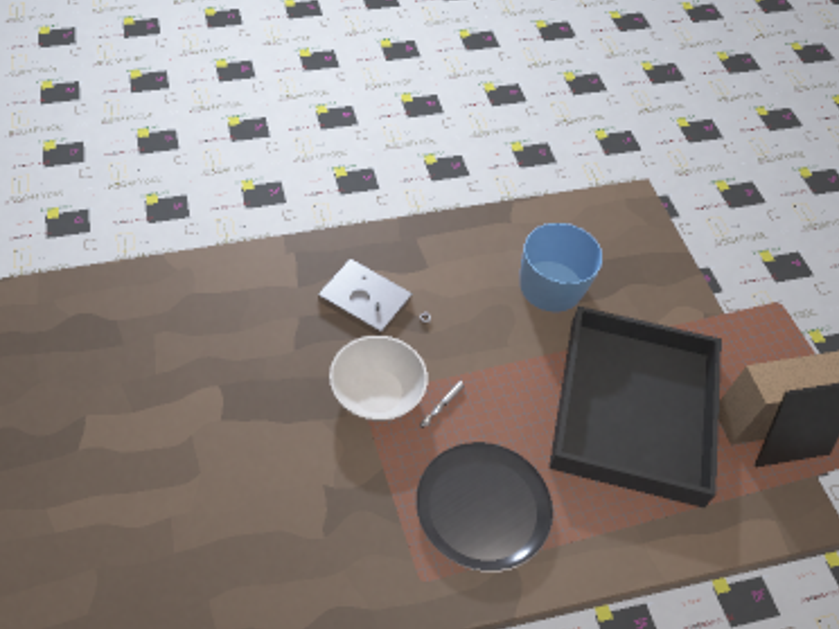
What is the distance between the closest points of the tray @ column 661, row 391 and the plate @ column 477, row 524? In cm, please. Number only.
1.8

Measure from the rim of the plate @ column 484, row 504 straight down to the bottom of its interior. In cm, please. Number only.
1.0

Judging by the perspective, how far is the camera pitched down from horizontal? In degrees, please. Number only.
54

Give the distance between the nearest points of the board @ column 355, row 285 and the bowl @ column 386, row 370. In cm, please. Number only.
2.8

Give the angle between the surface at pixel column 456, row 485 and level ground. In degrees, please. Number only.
0

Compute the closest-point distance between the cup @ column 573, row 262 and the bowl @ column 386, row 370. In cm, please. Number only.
17.6

